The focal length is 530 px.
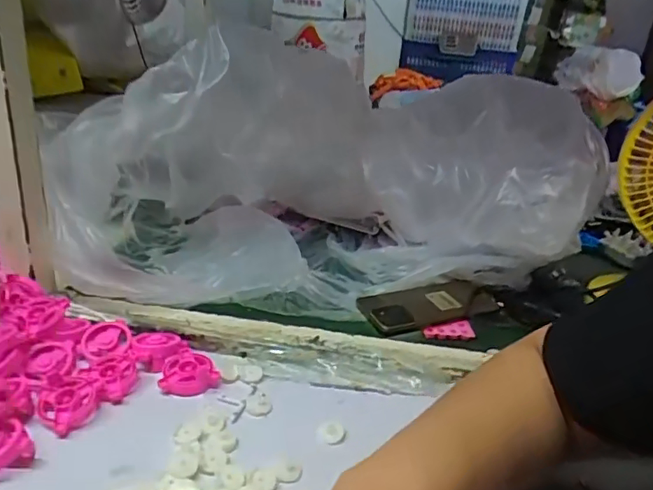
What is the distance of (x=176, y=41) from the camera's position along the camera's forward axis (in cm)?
151.8

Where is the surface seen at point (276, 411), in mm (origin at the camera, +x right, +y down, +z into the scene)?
(-47, 155, 496)

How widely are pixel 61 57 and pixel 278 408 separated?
1374 millimetres

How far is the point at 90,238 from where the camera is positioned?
21.16 inches

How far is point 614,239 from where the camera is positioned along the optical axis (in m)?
0.905

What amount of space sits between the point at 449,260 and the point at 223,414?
34.7 cm

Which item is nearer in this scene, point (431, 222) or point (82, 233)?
point (82, 233)

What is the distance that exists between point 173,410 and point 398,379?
221 millimetres

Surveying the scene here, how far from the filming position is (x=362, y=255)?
734mm

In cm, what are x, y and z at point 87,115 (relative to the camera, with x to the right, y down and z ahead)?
(-27.0, -14.6, 60.2)

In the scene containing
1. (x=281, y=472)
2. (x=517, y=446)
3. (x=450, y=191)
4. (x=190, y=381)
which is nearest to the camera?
(x=517, y=446)

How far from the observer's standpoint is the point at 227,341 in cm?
57.1

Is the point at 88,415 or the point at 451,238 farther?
the point at 451,238

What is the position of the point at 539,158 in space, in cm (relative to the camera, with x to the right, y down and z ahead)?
(27.4, -11.1, 68.5)

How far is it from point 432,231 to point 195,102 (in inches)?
12.85

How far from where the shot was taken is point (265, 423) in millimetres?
483

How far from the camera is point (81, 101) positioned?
1.689 metres

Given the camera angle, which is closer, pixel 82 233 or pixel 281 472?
pixel 281 472

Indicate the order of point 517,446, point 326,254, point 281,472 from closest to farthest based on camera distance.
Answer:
point 517,446 < point 281,472 < point 326,254

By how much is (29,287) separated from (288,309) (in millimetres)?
282

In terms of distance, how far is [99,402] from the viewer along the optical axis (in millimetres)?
474

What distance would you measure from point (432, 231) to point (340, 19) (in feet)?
4.508

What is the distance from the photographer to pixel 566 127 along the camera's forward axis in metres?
0.756
